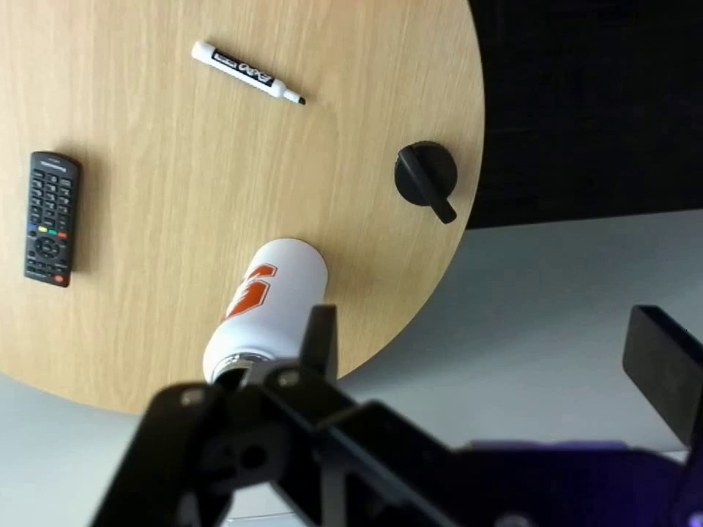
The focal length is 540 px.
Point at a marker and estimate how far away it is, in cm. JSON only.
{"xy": [244, 70], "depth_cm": 54.7}
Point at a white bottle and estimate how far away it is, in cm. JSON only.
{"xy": [288, 285], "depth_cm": 53.9}
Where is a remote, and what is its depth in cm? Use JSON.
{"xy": [53, 213], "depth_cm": 59.3}
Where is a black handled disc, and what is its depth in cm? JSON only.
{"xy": [425, 176], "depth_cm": 55.0}
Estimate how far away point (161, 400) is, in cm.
10.6
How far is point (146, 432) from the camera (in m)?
0.097
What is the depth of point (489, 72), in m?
1.296
